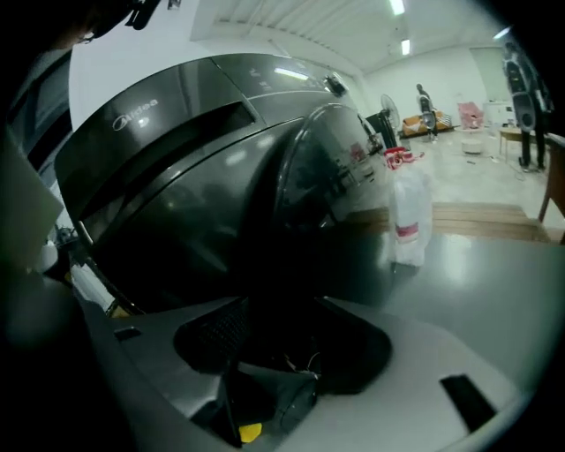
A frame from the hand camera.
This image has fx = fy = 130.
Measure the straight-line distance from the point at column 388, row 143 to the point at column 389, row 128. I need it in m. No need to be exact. I get 0.27 m.
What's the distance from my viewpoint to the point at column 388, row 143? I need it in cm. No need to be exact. 173 cm, roughly.
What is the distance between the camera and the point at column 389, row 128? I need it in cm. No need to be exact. Around 161 cm.
